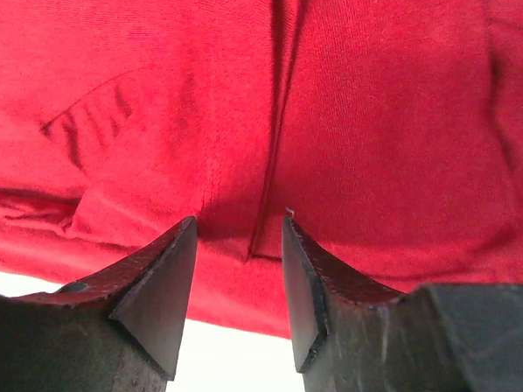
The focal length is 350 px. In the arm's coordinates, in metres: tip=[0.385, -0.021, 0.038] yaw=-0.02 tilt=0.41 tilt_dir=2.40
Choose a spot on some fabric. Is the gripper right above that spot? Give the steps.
Fabric: pixel (135, 103)
Going straight down, the gripper lands at: (240, 221)
Offset right in the picture ≈ -0.051 m
Offset up in the picture ≈ 0.044 m
Picture right, in the arm's axes = (cos(yaw), sin(yaw)) = (cos(-0.02), sin(-0.02)) = (1.000, -0.020)
Picture up, in the arm's axes = (-sin(yaw), cos(yaw)) = (0.020, 1.000)
Move = offset right × picture right + offset up × picture up = -0.051 × (1.000, -0.020) + 0.044 × (0.020, 1.000) = (-0.050, 0.045) m
Target = tip + move = (0.385, -0.021) + (-0.050, 0.045) = (0.335, 0.024) m
Length of the move = √((-0.050)² + 0.045²) = 0.067 m
Lined up (within 0.02 m)? 0.067 ≥ 0.02, so no
